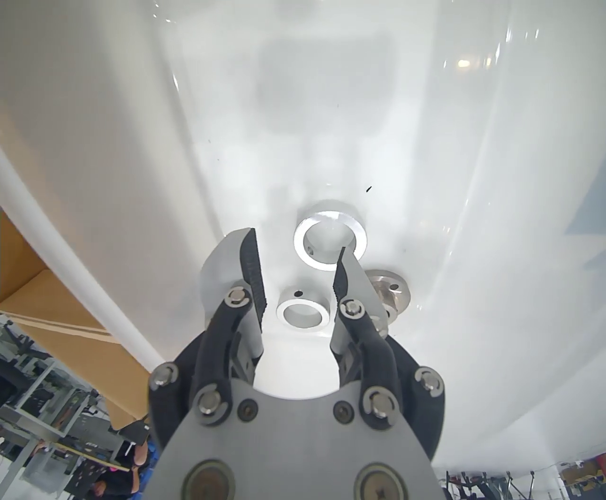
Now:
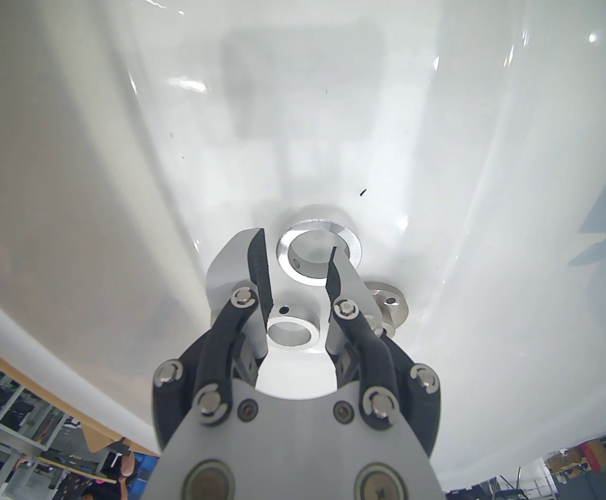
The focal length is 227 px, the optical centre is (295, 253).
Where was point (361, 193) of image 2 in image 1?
[367, 189]
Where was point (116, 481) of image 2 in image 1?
[129, 469]
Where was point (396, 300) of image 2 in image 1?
[399, 286]
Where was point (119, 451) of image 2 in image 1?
[133, 440]
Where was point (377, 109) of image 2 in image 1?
[380, 118]
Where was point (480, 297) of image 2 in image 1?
[478, 287]
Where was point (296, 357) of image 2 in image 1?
[308, 341]
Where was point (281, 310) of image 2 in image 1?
[296, 294]
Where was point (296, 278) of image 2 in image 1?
[310, 263]
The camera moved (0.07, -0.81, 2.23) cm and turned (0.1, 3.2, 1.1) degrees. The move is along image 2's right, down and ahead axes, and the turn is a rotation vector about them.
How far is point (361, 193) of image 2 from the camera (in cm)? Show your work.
Same point in image 1: (367, 189)
Lens distortion: small
With the camera's turn undone = (367, 189) rotated by (-0.1, -3.2, -1.1) degrees = (352, 189)
Parallax in x = 352 - 361 = -9 px, too small to triangulate
Depth by eye ≈ 12.3 cm
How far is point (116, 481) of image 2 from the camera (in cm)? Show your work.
Same point in image 1: (129, 469)
Lens distortion: too large to triangulate
Depth by eye ≈ 265.6 cm
